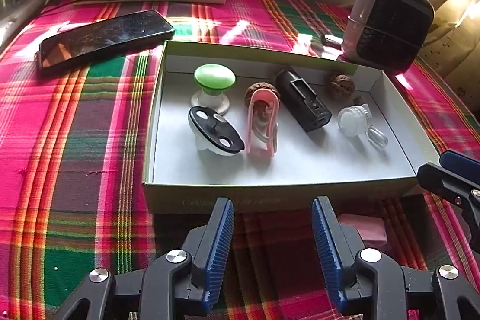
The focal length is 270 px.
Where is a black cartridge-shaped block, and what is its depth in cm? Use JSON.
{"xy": [303, 99], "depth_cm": 23.2}
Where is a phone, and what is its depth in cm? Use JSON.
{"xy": [105, 37], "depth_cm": 23.5}
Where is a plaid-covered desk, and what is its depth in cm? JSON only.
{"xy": [55, 190], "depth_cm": 13.5}
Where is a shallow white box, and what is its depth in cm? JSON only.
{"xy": [167, 85], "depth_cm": 22.5}
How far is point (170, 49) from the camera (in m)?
0.22
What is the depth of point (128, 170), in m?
0.17
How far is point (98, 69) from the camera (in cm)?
21.7
